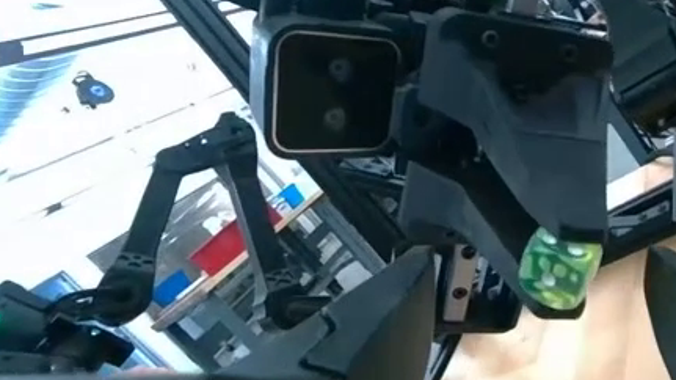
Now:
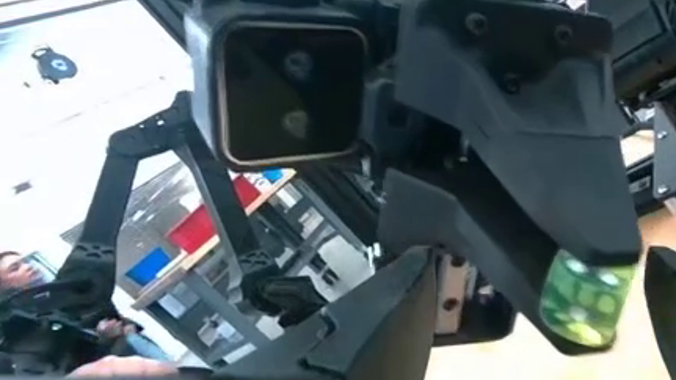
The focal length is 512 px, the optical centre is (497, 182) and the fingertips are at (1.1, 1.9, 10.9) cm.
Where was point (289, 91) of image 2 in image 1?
[331, 92]
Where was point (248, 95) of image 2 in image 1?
[296, 93]
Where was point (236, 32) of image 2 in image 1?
[290, 38]
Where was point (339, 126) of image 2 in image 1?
[371, 123]
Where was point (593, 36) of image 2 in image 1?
[595, 56]
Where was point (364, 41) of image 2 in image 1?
[398, 52]
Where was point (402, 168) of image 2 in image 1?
[421, 162]
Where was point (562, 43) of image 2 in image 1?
[567, 60]
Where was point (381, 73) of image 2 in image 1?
[410, 79]
